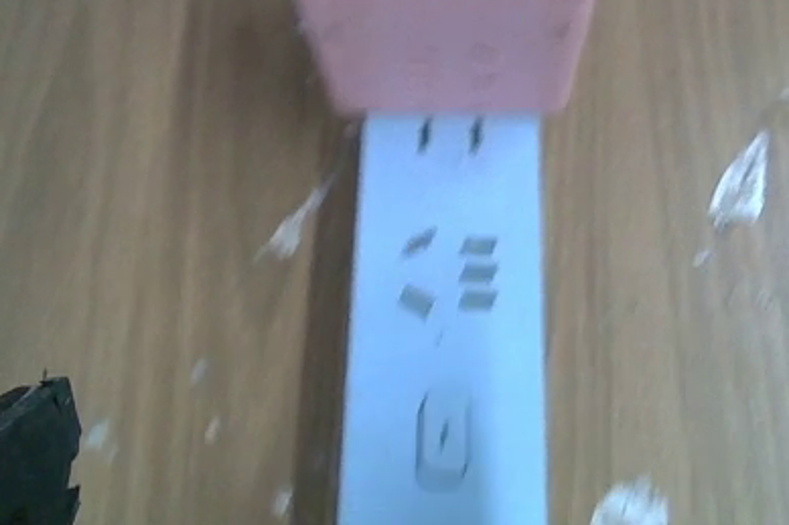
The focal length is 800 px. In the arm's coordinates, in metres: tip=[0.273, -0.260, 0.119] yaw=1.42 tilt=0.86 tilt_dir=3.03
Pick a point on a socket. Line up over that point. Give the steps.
Socket: at (443, 509)
Going straight down, the gripper lands at: (462, 460)
Offset right in the image ≈ -0.005 m
Offset up in the image ≈ -0.010 m
Image right, in the arm's axes = (cos(yaw), sin(yaw)) = (cos(1.42), sin(1.42)) = (0.150, 0.989)
Image up, in the arm's axes = (-sin(yaw), cos(yaw)) = (-0.989, 0.150)
Move = offset right × image right + offset up × image up = -0.005 × (0.150, 0.989) + (-0.010) × (-0.989, 0.150) = (0.009, -0.006) m
Target = tip + move = (0.273, -0.260) + (0.009, -0.006) = (0.282, -0.266) m
Length of the move = √(0.009² + (-0.006)²) = 0.011 m
Lined up before the move (within 0.02 m)? 0.011 < 0.02, so yes
